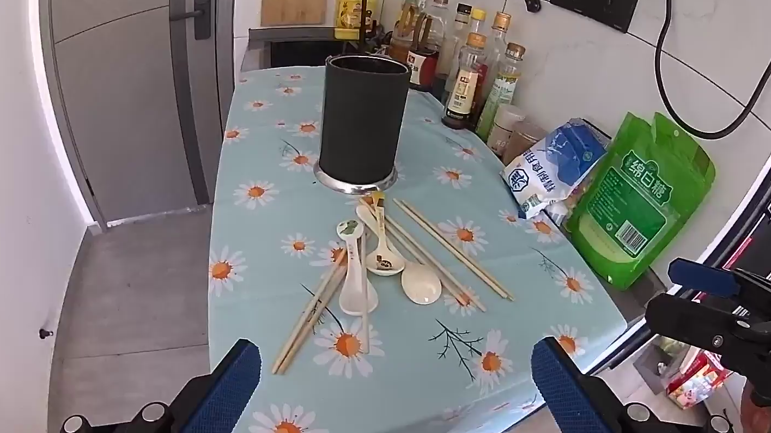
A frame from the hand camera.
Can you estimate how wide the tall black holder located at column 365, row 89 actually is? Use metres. 0.099
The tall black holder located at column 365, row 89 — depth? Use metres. 0.350
